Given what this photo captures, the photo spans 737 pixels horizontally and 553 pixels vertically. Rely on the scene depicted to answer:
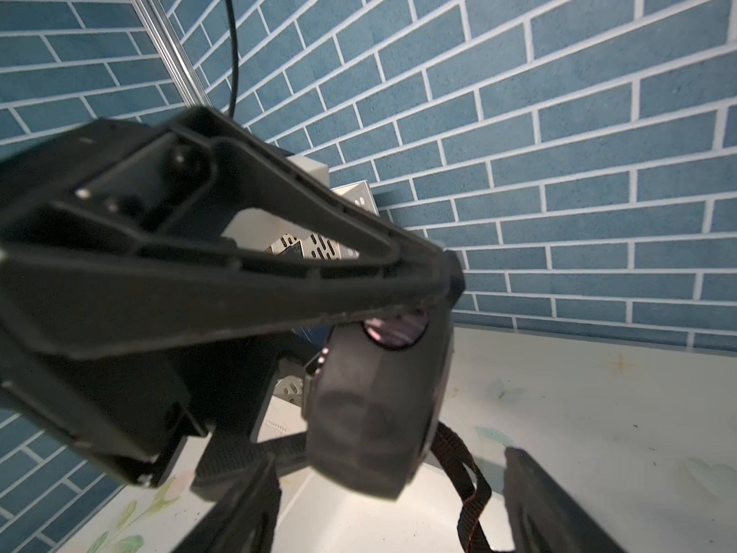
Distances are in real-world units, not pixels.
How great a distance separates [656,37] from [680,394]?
1.135ft

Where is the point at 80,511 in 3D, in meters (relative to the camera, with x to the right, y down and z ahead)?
(-0.491, 0.374, 0.542)

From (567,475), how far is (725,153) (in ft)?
1.10

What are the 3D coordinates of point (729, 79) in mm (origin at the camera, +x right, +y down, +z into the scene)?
(324, -165, 268)

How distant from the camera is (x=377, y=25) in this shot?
434 millimetres

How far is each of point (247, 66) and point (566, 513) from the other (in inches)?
29.52

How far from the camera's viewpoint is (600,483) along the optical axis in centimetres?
28.7

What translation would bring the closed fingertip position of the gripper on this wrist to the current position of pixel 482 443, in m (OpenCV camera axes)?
(0.133, 0.134, 0.269)

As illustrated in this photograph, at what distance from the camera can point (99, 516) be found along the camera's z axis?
1.624ft

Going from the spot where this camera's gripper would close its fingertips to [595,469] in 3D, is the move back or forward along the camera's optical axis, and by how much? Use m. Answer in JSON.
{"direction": "forward", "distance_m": 0.204}

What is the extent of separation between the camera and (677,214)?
33.1 centimetres

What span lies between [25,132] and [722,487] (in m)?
0.99

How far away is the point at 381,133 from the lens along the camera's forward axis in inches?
20.19

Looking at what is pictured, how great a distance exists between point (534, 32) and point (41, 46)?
755 millimetres

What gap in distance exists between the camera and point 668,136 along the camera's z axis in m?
0.31

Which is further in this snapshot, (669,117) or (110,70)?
(110,70)

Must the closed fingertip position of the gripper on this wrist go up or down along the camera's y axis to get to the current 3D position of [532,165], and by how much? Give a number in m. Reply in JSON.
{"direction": "up", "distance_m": 0.189}

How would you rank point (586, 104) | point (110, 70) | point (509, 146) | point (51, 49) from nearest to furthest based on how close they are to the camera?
point (586, 104), point (509, 146), point (51, 49), point (110, 70)

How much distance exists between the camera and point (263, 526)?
3.34 inches

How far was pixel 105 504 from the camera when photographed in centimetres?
56.4

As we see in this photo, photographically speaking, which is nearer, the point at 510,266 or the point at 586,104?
the point at 586,104

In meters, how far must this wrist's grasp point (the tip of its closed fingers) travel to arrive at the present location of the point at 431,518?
0.29

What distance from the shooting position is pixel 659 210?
1.115ft

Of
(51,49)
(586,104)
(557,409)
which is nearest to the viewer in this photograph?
(586,104)

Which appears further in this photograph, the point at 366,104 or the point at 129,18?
the point at 129,18

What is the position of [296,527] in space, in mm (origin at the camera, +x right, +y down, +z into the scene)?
(-74, 242, 316)

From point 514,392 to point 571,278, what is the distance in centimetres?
17.6
